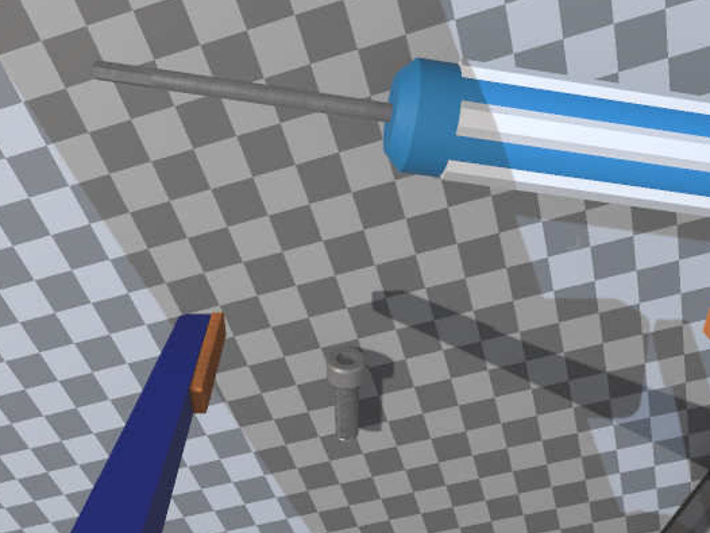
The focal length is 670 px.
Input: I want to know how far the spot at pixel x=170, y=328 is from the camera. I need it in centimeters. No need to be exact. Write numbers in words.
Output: fifteen centimetres
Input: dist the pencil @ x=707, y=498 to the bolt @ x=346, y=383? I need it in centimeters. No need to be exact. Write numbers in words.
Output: ten centimetres
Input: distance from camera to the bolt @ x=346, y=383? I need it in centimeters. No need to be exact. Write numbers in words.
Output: fifteen centimetres
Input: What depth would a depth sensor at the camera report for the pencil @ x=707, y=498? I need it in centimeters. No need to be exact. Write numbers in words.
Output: eighteen centimetres
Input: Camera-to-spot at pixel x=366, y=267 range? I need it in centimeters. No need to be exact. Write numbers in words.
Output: fifteen centimetres
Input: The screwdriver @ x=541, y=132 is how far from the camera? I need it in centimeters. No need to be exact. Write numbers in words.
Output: eleven centimetres
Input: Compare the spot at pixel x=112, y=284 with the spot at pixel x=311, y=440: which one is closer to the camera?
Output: the spot at pixel x=112, y=284
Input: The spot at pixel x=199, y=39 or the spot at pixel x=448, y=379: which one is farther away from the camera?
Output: the spot at pixel x=448, y=379
